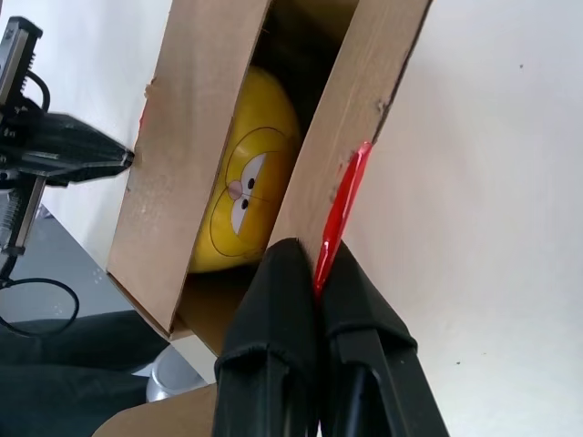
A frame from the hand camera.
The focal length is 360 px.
What's the z-distance of the surface at [244, 71] from the camera? Report lengths in cm. Digits only.
11.2

how far is the surface at [175, 71] from the surface at [476, 259] in real life
Report lengths in cm. Digits only.
16.1

The surface at [244, 71] to the surface at [22, 80], how far? Report lengths in cm. Digits only.
13.0

Compare the depth of the surface at [391, 310] and the surface at [22, 80]. Which is farther?
surface at [22, 80]

Let me know the depth of the surface at [311, 318]. Report lengths in cm. Digits only.
6.2

